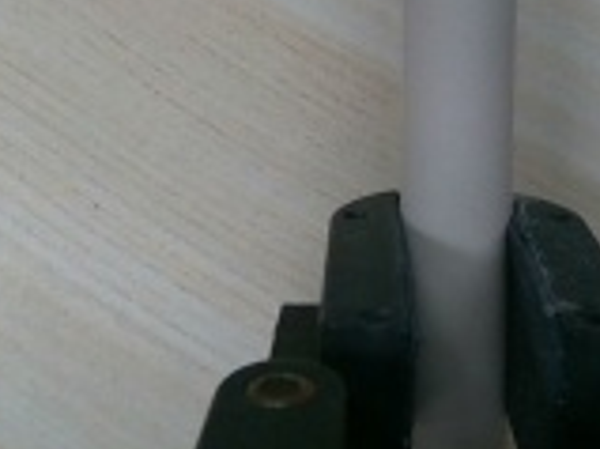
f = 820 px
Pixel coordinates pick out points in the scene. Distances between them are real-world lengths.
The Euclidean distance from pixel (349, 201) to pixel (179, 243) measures 2.8 centimetres.
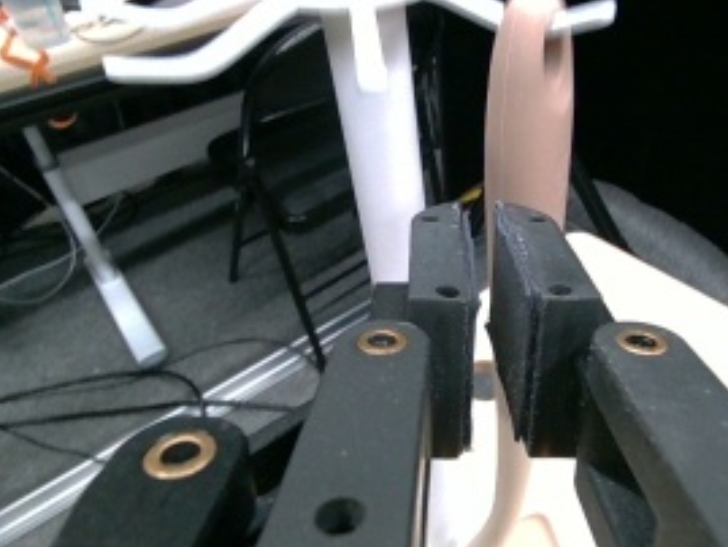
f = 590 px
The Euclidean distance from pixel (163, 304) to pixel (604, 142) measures 126.8 centimetres.
